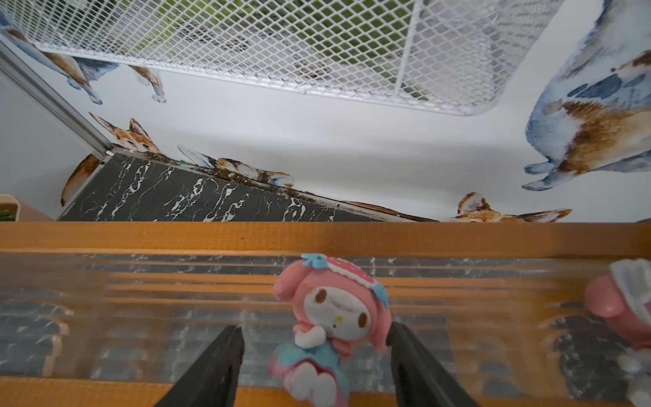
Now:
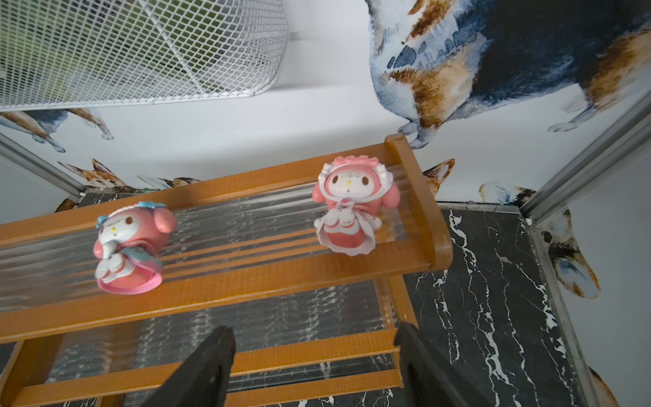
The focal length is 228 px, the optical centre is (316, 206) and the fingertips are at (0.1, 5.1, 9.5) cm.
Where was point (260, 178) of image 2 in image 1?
[463, 239]
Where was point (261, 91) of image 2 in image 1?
[483, 111]
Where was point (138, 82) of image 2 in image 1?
[296, 66]
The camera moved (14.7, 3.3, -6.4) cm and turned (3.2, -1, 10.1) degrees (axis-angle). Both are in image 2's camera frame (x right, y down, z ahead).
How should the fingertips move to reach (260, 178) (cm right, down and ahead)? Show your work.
Match in image 1: (463, 239)
Lens distortion: small
Without the rotation = (463, 239) rotated by (-3.2, 1, -10.1) degrees = (474, 225)
Shift in x = 474 − 260 = 214 px
Pixels from centre = 474 − 316 = 158 px
Depth = (focal length × move right − pixels from centre × move ahead) ÷ shift = (228 × 14.7 − 158 × (-6.4)) ÷ 214 = (3351.6 − (-1011.2)) ÷ 214 = 4362.8 ÷ 214 = 20.4 cm
Right of the camera ≈ -5.0 cm
Down from the camera ≈ -2.3 cm
Offset = (right, down, depth) − fingertips = (-5.0, -2.3, 20.4) − (0.1, 5.1, 9.5) = (-5.1, -7.4, 10.9) cm
Between the fingers? no
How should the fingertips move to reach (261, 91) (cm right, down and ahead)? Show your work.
Match in image 1: (483, 111)
Lens distortion: small
Without the rotation = (483, 111) rotated by (-3.2, 1, -10.1) degrees = (467, 97)
Shift in x = 467 − 261 = 206 px
Pixels from centre = 467 − 316 = 151 px
Depth = (focal length × move right − pixels from centre × move ahead) ÷ shift = (228 × 14.7 − 151 × (-6.4)) ÷ 206 = (3351.6 − (-966.4)) ÷ 206 = 4318 ÷ 206 = 21.0 cm
Right of the camera ≈ -5.0 cm
Down from the camera ≈ -9.9 cm
Offset = (right, down, depth) − fingertips = (-5.0, -9.9, 21.0) − (0.1, 5.1, 9.5) = (-5.1, -15.0, 11.5) cm
Between the fingers? no
